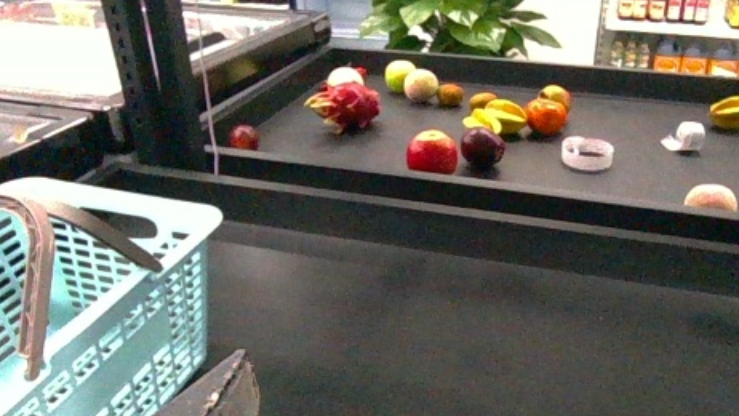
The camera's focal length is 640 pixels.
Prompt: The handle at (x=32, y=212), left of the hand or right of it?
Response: Left

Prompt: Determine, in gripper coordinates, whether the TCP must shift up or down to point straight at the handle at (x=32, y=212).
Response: Down

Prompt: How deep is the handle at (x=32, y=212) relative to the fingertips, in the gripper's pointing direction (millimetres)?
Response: About 290 millimetres

